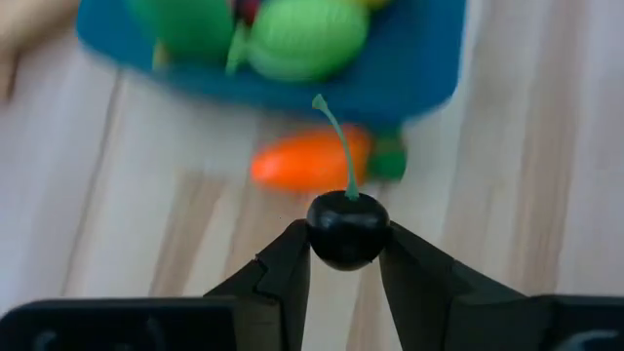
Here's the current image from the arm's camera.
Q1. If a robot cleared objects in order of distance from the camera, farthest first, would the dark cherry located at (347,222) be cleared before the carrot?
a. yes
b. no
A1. b

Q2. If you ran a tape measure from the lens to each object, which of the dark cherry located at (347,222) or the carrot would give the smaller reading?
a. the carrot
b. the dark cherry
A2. b

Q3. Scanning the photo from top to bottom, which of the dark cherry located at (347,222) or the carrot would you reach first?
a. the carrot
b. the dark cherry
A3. a

